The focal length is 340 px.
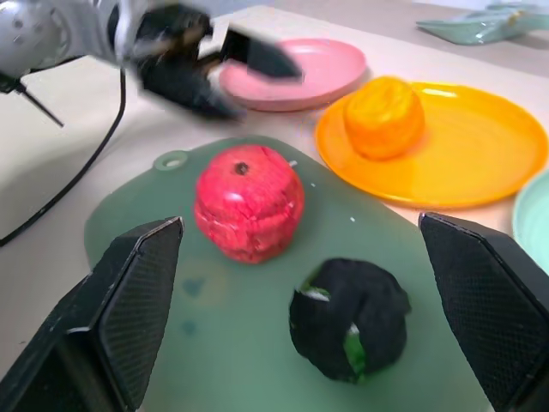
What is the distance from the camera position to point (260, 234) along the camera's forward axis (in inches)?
8.43

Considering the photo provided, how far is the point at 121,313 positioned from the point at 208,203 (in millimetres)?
157

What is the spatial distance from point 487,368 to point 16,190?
0.426m

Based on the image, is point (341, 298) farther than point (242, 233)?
No

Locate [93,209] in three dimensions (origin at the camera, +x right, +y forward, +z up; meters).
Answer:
(-0.163, 0.311, -0.004)

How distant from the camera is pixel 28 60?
0.854 ft

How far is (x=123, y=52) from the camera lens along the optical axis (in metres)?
0.227

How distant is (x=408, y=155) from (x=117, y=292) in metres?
0.296

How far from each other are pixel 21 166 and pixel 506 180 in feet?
1.595

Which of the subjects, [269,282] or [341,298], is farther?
[269,282]

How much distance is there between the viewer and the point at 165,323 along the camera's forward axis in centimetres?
8.2

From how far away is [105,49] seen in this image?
10.02 inches

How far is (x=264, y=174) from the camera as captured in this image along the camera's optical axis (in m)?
0.213

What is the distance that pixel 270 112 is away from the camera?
405mm

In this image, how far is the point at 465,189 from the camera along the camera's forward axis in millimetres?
264

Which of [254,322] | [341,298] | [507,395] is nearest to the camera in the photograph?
[507,395]

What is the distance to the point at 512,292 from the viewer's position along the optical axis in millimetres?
63

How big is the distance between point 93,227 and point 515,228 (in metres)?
0.322

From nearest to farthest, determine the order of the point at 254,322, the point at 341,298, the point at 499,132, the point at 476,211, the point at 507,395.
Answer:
the point at 507,395 → the point at 341,298 → the point at 254,322 → the point at 476,211 → the point at 499,132

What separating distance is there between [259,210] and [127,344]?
147 mm

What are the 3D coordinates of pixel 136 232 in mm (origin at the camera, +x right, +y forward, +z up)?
(-31, 79, -6)

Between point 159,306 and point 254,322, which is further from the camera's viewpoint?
point 254,322

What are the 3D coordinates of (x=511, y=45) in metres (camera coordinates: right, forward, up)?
(0.329, 0.455, 0.217)
